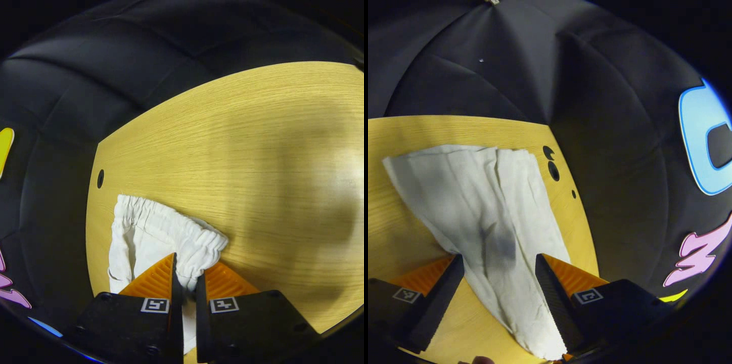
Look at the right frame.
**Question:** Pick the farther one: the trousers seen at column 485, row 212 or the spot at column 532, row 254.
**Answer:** The spot at column 532, row 254.

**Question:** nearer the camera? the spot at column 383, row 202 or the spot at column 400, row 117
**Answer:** The spot at column 383, row 202.

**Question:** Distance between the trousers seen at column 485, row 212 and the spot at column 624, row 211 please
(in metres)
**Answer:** 0.439 m.

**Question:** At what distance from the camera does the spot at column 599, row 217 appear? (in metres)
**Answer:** 0.540 m.

